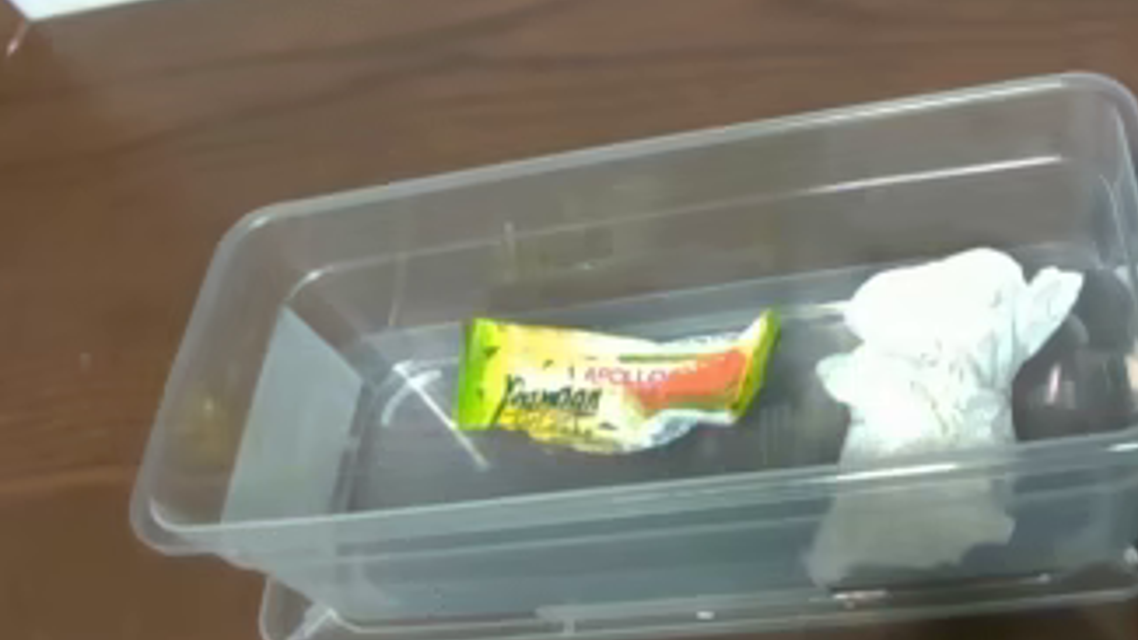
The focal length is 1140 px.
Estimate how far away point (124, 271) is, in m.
0.58
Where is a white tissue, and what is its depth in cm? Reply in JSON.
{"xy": [954, 316], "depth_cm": 39.5}
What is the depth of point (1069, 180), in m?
0.38
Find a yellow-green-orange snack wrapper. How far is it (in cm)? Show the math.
Pixel: (597, 393)
Endpoints: (615, 337), (618, 452)
Span in pixels = √((618 − 615)² + (452 − 337)²) = 115 px
Physical span ≈ 4.5 cm
Depth = focal length × physical span ÷ span in pixels = 1140 × 4.5 ÷ 115 = 44.6 cm
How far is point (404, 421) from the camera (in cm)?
45.8
